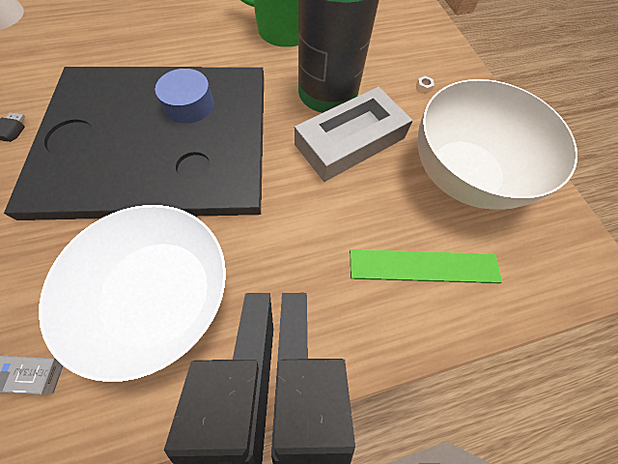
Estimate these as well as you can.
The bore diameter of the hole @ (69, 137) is 4.2cm.
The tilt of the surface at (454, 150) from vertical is 90 degrees.
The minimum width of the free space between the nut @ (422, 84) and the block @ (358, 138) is 5.6cm.
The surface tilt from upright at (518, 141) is 37 degrees.
